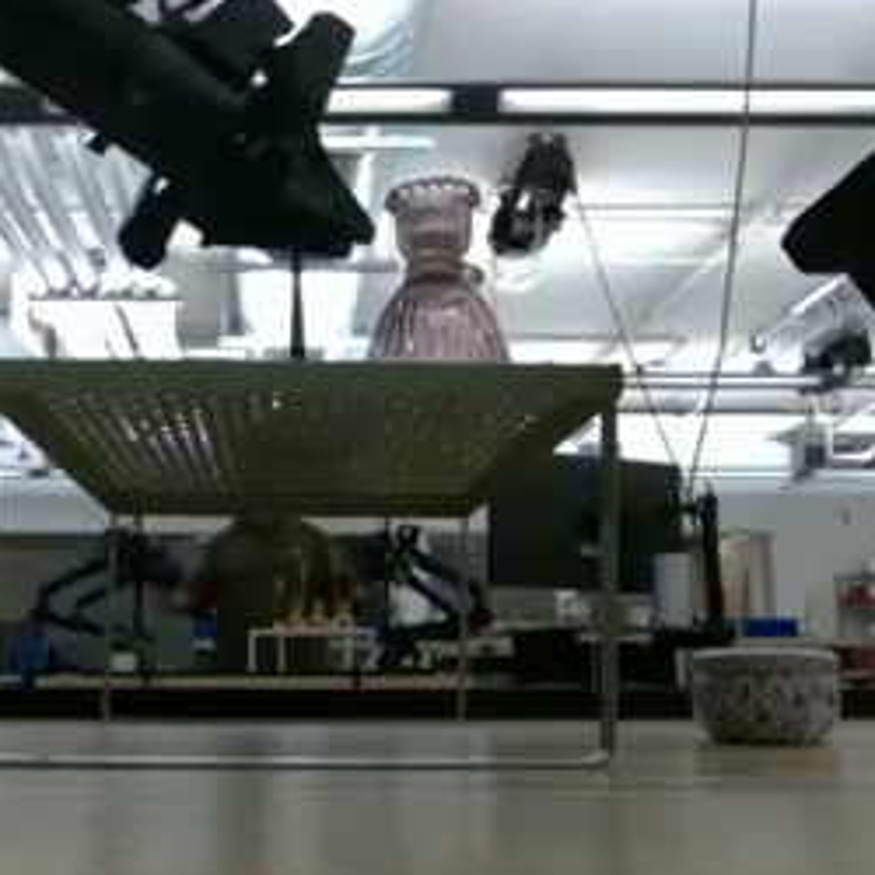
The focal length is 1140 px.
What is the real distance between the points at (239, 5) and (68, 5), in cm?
9.5
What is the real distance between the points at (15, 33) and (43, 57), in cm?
1.5
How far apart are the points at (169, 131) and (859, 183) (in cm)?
34.8
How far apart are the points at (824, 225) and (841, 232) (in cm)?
0.4
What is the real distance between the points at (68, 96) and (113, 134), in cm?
2.8
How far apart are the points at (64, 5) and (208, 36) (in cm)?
7.2
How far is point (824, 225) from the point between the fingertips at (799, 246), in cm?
0.7
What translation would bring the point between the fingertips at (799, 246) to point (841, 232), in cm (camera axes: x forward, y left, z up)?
-0.6, -0.7, 0.2
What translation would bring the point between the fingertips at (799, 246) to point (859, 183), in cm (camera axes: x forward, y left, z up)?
-0.6, -1.1, 1.3
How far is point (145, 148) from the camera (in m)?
0.55
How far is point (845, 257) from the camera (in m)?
0.27
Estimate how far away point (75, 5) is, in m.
0.51
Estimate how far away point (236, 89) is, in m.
0.55
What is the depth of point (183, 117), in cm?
53.7
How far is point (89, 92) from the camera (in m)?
0.53
